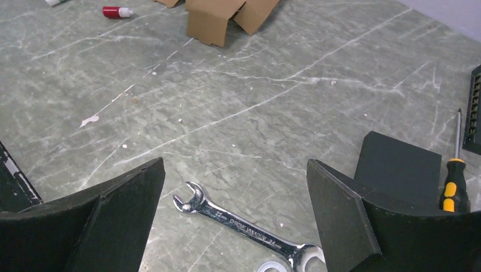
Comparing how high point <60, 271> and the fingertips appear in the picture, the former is lower.
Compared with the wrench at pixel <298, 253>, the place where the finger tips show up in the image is higher.
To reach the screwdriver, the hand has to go right.
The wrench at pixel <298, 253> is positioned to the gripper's right.
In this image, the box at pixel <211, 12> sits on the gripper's left.
